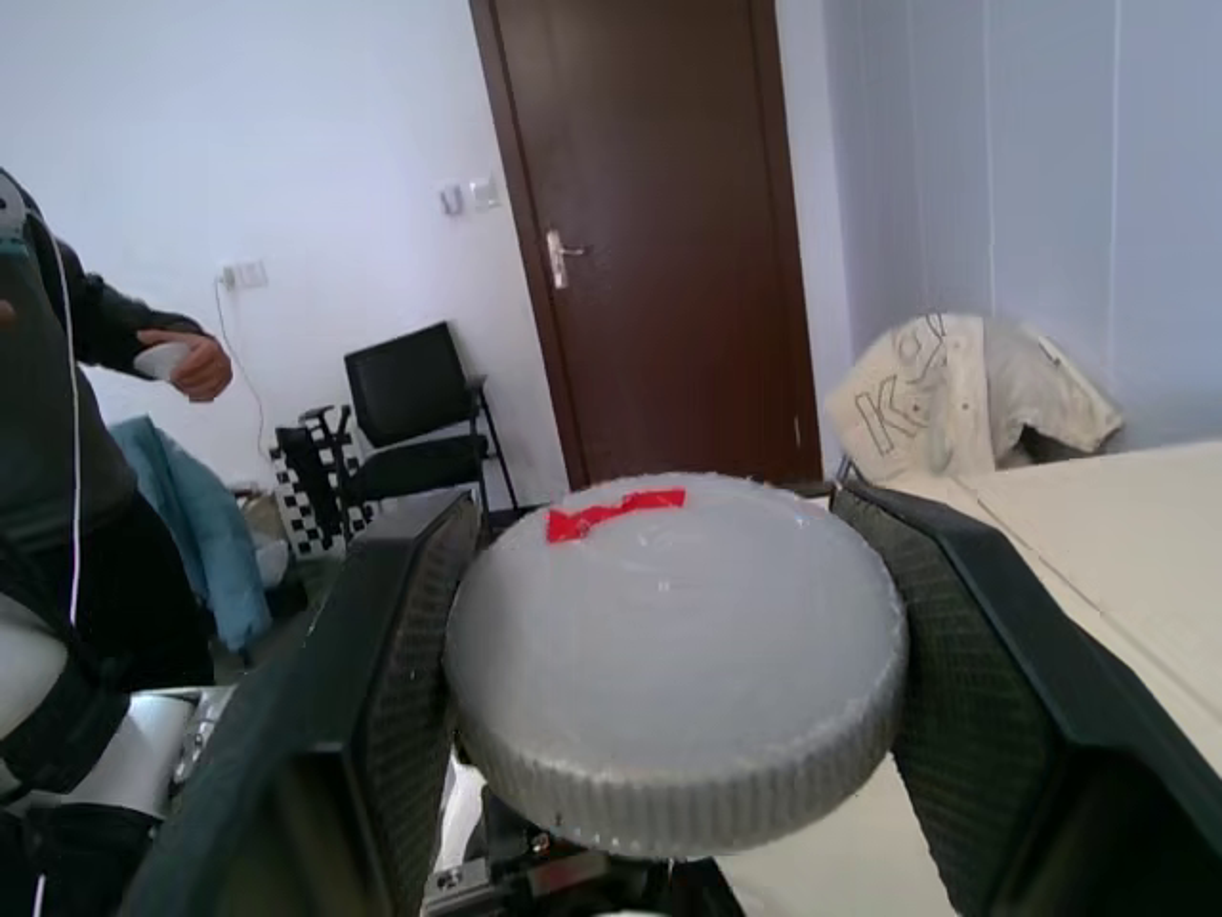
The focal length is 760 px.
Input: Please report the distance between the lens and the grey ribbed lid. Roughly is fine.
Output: About 72 mm from the camera.
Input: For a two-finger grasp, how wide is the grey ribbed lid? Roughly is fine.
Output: Looks like 46 mm.
